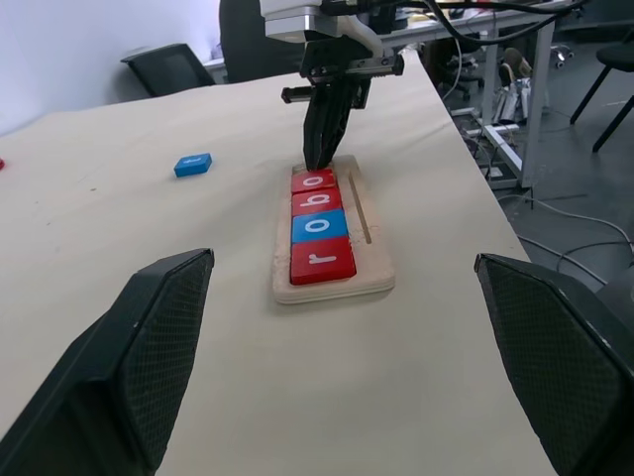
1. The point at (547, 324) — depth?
7 cm
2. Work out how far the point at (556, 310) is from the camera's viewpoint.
7 cm
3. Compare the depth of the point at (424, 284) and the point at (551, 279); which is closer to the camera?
the point at (551, 279)
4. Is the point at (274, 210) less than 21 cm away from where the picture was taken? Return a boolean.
false
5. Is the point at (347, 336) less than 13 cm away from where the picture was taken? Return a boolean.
false
